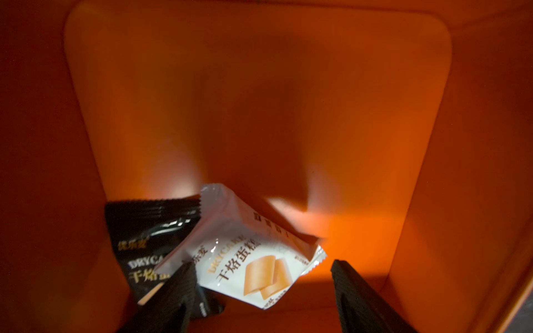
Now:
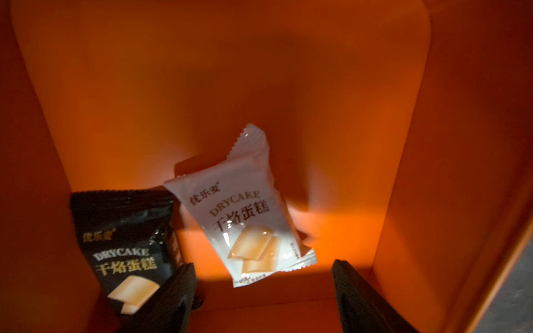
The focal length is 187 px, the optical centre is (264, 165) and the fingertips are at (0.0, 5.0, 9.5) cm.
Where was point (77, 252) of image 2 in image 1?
[112, 259]
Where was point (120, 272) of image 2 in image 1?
[152, 279]
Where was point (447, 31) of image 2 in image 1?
[469, 51]
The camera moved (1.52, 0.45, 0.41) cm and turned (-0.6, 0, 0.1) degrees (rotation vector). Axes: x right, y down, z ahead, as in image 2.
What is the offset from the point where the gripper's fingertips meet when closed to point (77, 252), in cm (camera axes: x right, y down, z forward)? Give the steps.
Match in image 1: (112, 259)
Lens distortion: small
Without the rotation = (112, 259) rotated by (0.6, 0, -0.1) degrees = (113, 257)
Shift in x = 113 − 77 = 36 px
Pixels from centre = 113 − 264 = -151 px
Depth = (focal length × move right − pixels from centre × move ahead) ÷ shift = (187 × 1.52 − (-151) × 0.41) ÷ 36 = (284.24 − (-61.91)) ÷ 36 = 346.15 ÷ 36 = 9.6 cm
Right of the camera ≈ -9.6 cm
Down from the camera ≈ 4.2 cm
From the fingertips = (right, down, depth) − fingertips = (-9.6, 4.2, 9.6) − (0.0, 5.0, 9.5) = (-9.6, -0.8, 0.1) cm
Between the fingers? no
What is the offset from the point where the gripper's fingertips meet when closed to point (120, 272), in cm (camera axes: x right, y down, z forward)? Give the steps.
Match in image 1: (152, 279)
Lens distortion: small
Without the rotation = (152, 279) rotated by (0.6, 0, -0.1) degrees = (153, 277)
Shift in x = 153 − 120 = 33 px
Pixels from centre = 153 − 264 = -111 px
Depth = (focal length × move right − pixels from centre × move ahead) ÷ shift = (187 × 1.52 − (-111) × 0.41) ÷ 33 = (284.24 − (-45.51)) ÷ 33 = 329.75 ÷ 33 = 10.0 cm
Right of the camera ≈ -7.7 cm
Down from the camera ≈ 5.4 cm
From the fingertips = (right, down, depth) − fingertips = (-7.7, 5.4, 10.0) − (0.0, 5.0, 9.5) = (-7.7, 0.4, 0.5) cm
Between the fingers? no
